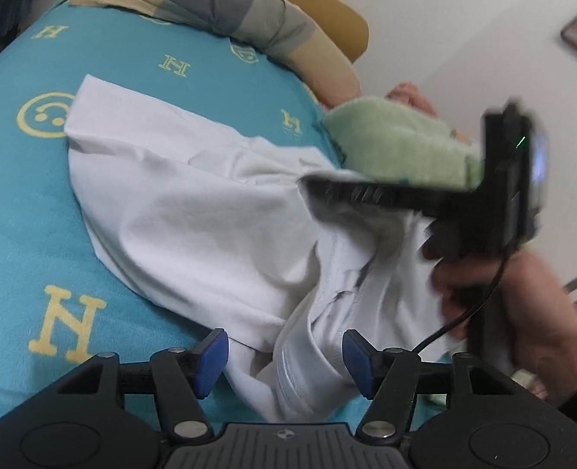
The mustard headboard @ (326,6) appears at a camera distance of 804 mm.
The distance from the camera to the crumpled white garment @ (206,226) is 185 mm.
The striped pillow @ (239,6) has a depth from the camera of 500 mm.
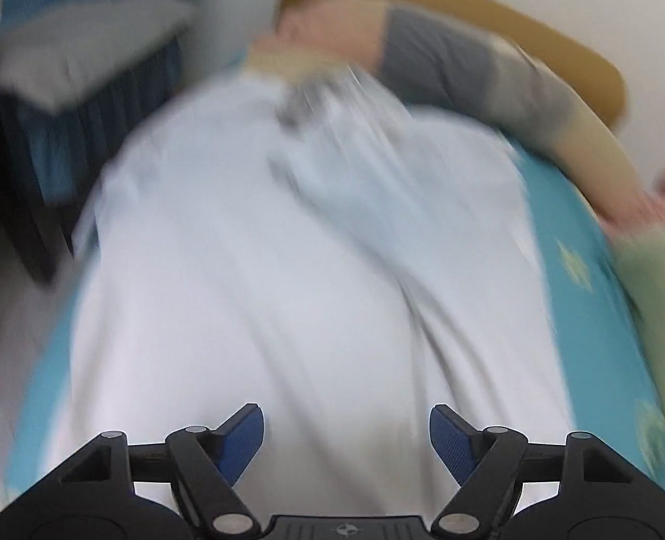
The white garment @ (292,295) appears at a camera distance of 241 mm.
The distance from the camera to the spot at pixel (160,172) is 296 mm.
The spot at pixel (343,484) has a depth from the camera of 174 mm.
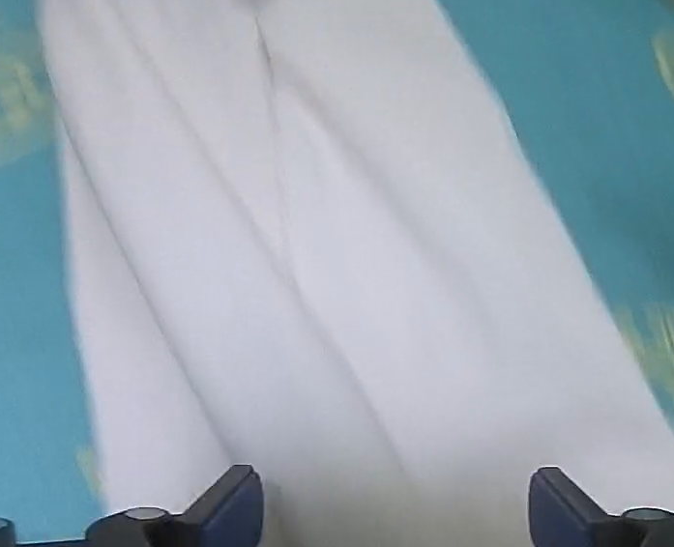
The white garment @ (295,216) appears at a camera distance of 281 mm.
The distance from the camera to the spot at pixel (214,282) is 265 mm.
The spot at pixel (437,231) has a depth from the camera of 279 mm.
